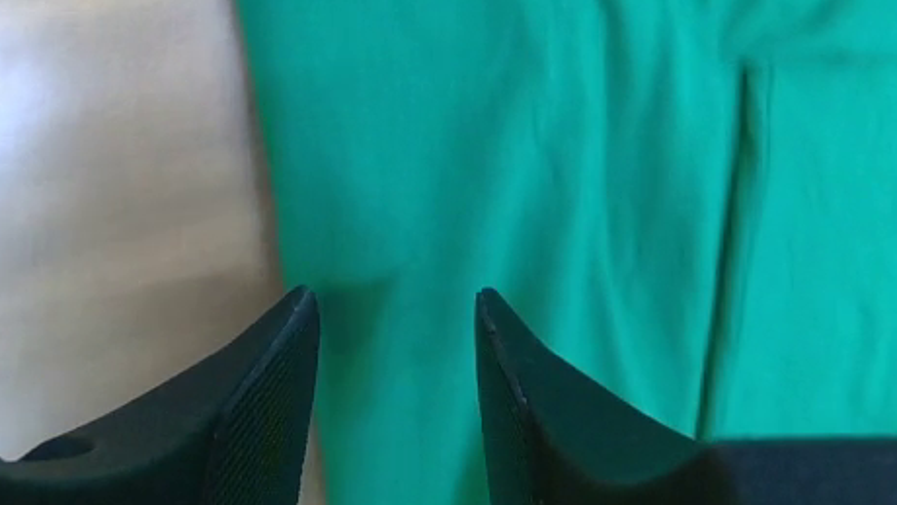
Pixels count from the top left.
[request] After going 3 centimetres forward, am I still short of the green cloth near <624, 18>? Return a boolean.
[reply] True
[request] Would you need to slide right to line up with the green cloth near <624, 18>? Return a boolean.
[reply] True
